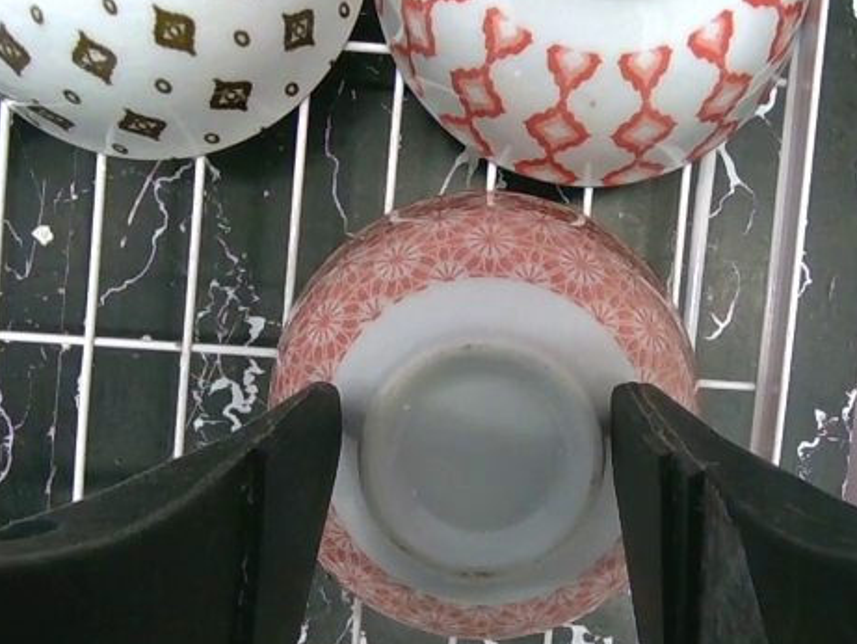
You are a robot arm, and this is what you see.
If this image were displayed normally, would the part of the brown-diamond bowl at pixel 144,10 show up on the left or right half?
Left.
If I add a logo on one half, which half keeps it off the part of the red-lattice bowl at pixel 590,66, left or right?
Left.
